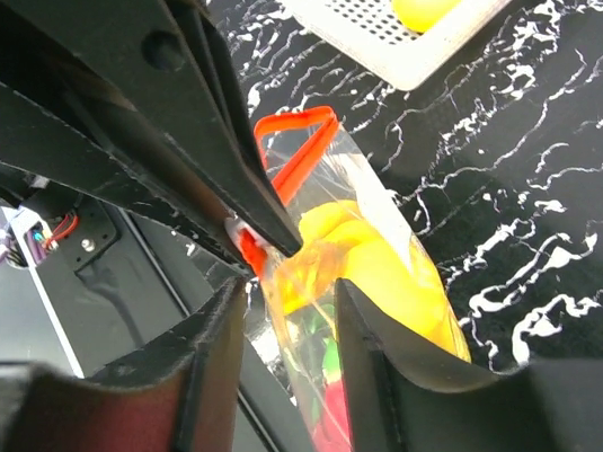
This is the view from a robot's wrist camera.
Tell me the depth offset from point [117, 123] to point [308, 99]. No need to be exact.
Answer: 40 cm
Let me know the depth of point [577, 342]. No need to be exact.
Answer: 35 cm
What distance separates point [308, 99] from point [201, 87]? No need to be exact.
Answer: 43 cm
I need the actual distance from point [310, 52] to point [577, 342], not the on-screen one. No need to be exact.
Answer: 41 cm
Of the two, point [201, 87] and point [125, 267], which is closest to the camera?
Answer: point [201, 87]
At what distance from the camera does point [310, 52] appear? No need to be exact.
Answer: 54 cm
